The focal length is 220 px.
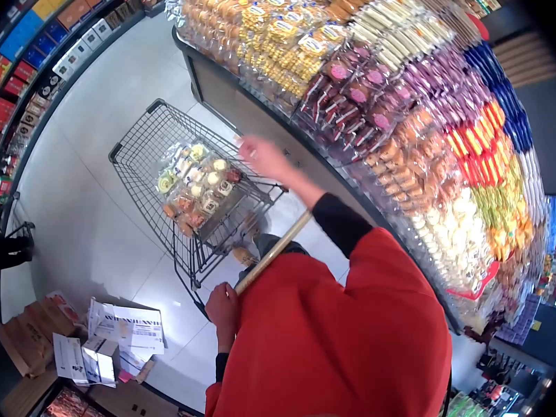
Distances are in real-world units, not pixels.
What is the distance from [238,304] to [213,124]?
1.377m

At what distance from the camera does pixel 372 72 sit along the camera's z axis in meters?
0.511

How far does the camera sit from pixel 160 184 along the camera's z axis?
0.969m

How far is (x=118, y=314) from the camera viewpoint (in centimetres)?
124.5

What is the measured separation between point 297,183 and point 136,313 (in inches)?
67.95

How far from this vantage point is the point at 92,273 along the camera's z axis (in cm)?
135.6

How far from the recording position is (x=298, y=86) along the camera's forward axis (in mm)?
617

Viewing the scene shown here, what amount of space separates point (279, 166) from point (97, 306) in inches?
73.97

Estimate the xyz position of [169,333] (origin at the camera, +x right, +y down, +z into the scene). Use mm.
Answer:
(-898, 1039, 1399)

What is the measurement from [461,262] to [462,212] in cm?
25.8

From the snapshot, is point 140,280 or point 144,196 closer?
point 144,196

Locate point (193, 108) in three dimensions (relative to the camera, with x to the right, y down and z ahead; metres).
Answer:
(-0.656, -0.798, 1.476)

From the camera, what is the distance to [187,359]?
1448mm

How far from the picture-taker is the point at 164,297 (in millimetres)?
1418

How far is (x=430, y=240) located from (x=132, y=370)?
7.720 feet

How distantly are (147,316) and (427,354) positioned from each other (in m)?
1.902

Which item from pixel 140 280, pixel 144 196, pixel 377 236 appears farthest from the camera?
pixel 140 280

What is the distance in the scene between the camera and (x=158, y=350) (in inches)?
51.60

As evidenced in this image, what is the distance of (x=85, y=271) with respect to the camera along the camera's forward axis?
1371 mm

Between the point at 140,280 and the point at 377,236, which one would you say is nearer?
the point at 377,236

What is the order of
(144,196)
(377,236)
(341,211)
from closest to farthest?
(377,236) → (341,211) → (144,196)

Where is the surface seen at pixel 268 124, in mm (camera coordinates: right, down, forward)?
(-47, -431, 1048)
